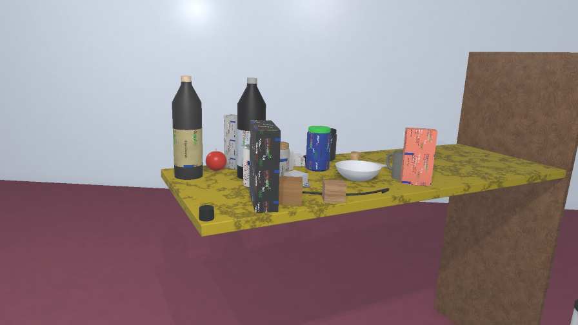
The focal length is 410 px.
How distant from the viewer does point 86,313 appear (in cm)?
208.8

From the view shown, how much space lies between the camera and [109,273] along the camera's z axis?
8.085 feet

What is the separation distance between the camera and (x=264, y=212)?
1.026m

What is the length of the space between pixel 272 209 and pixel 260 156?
0.140m

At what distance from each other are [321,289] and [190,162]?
1.425 m

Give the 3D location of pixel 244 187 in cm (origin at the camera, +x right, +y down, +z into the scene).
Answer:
(-13.0, 7.3, 121.8)

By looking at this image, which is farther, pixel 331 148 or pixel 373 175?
pixel 331 148

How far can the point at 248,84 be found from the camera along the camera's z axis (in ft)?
4.096

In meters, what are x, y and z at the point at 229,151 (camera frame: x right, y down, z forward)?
(-0.200, -0.036, 1.399)

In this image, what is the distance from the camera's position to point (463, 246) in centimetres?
201.8

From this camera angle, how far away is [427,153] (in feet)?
4.162

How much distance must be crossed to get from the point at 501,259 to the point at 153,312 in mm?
1697

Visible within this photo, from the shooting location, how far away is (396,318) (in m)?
2.136

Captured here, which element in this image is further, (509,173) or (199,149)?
(509,173)

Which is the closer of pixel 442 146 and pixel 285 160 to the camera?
pixel 285 160

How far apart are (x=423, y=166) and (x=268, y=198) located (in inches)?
21.29

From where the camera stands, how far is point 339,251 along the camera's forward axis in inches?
112.20
